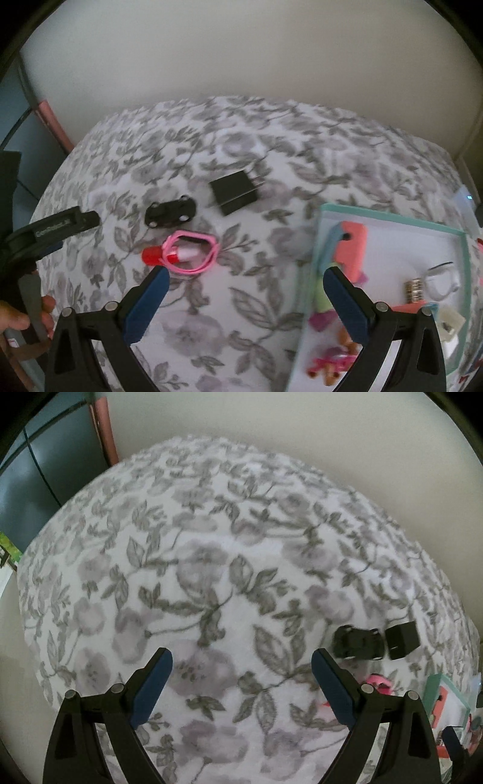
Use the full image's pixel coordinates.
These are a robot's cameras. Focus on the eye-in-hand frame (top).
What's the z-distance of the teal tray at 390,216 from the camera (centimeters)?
~17.8 cm.
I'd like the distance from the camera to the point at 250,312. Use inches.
~6.9 in.
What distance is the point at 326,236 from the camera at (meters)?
~0.203 m.
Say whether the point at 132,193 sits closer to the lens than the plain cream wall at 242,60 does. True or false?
True.
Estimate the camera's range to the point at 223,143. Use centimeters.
~29.5 cm.
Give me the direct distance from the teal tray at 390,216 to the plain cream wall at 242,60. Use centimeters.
~45.3 cm.
